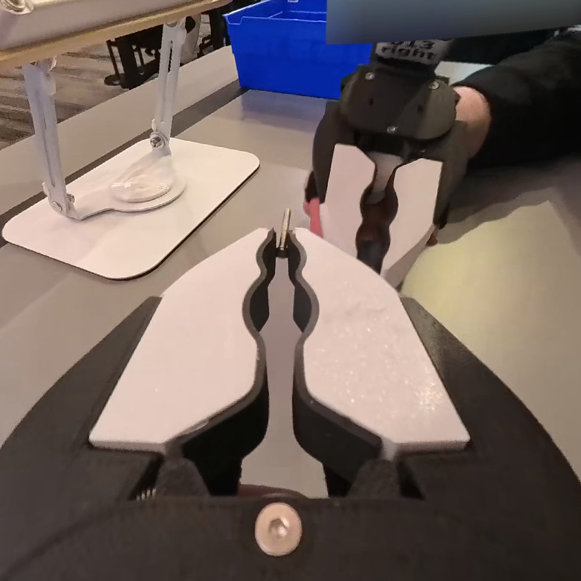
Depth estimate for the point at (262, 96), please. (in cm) I'd estimate 57.3 centimetres.
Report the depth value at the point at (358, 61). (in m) I'd say 0.502 metres.
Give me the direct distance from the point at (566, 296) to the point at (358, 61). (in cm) The distance is about 40.1 centimetres.
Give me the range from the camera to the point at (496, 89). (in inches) 13.5 inches.
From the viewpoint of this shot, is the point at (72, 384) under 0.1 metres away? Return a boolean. True
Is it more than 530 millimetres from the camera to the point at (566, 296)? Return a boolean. False
